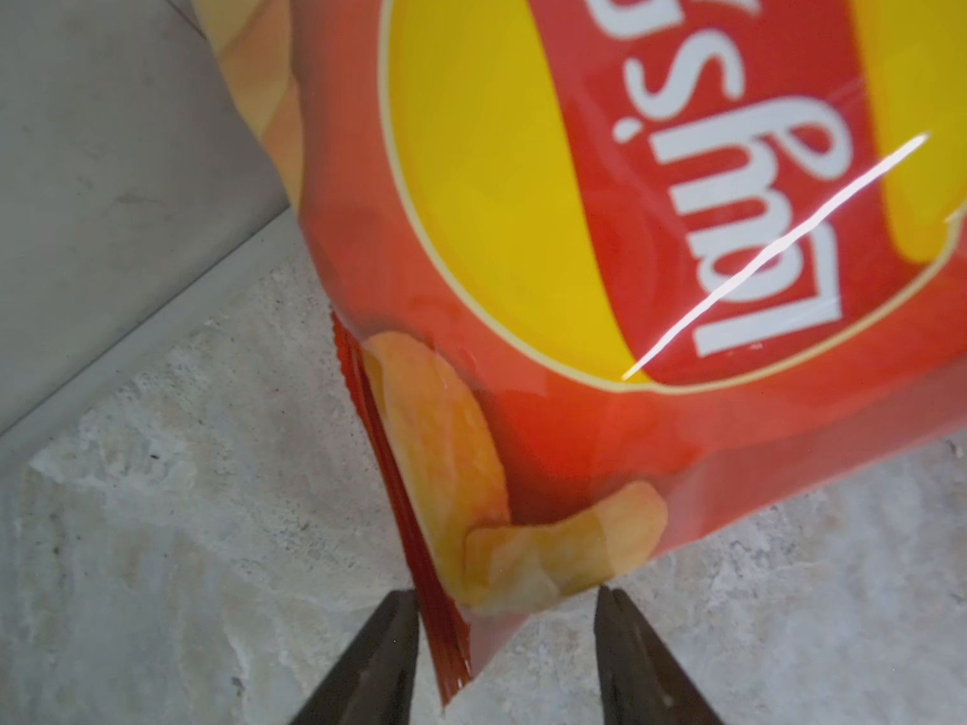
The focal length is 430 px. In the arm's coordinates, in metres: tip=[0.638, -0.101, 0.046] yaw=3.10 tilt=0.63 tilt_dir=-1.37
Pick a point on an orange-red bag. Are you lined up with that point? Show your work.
Orange-red bag: pixel (719, 220)
Spot straight below the gripper: (526, 564)
Gap right in the image ≈ 0.038 m
Gap up in the image ≈ 0.064 m
Image right, in the arm's axes = (cos(yaw), sin(yaw)) = (cos(3.10), sin(3.10)) = (-0.999, 0.042)
Image up, in the arm's axes = (-sin(yaw), cos(yaw)) = (-0.042, -0.999)
Move = gap right · image right + gap up · image up = 0.038 · (-0.999, 0.042) + 0.064 · (-0.042, -0.999) = (-0.041, -0.062) m
New position = tip + move = (0.638, -0.101) + (-0.041, -0.062) = (0.597, -0.163) m
Distance to move = √((-0.041)² + (-0.062)²) = 0.074 m
Lined up (within 0.02 m)? 0.074 ≥ 0.02, so no
